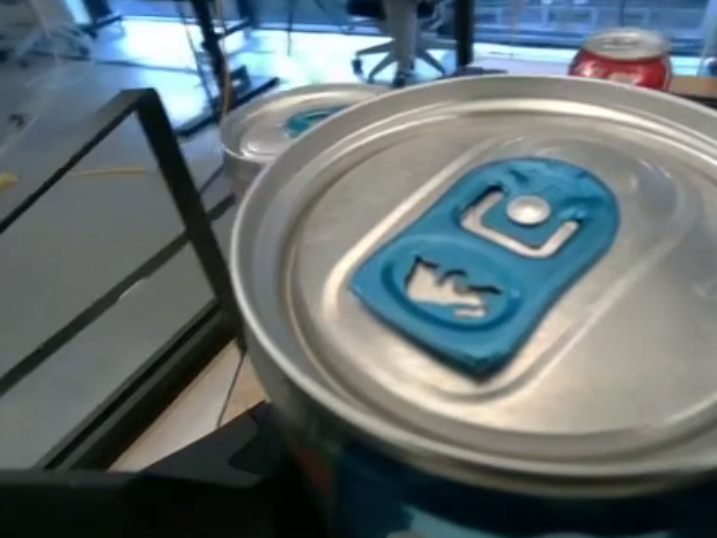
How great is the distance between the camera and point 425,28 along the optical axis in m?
2.648

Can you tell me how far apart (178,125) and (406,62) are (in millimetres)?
1185

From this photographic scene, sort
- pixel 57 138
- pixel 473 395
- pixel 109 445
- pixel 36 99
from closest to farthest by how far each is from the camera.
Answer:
pixel 473 395 → pixel 109 445 → pixel 57 138 → pixel 36 99

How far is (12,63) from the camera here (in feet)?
12.596

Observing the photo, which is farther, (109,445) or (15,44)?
(15,44)

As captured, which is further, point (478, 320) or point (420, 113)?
point (420, 113)

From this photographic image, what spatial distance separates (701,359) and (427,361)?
33 millimetres

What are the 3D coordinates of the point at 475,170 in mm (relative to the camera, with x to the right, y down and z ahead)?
(19, -16, 83)

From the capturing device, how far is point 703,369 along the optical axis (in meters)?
0.057

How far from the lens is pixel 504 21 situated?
2587 mm

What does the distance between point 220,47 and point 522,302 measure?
292.7cm

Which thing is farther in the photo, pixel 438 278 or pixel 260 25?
pixel 260 25

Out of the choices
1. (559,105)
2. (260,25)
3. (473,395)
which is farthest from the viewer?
(260,25)

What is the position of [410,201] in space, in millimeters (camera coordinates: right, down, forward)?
(8, -10, 80)

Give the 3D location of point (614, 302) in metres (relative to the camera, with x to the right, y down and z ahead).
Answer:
(0.033, 0.004, 0.064)

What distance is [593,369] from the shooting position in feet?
0.193

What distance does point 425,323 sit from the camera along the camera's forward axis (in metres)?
0.065

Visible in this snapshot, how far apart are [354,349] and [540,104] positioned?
0.189 ft

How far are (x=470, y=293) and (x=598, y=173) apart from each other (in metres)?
0.031

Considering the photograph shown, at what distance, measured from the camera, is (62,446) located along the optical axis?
270 mm

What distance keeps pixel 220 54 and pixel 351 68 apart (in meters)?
0.778

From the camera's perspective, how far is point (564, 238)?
0.071m

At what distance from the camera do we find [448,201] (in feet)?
0.259
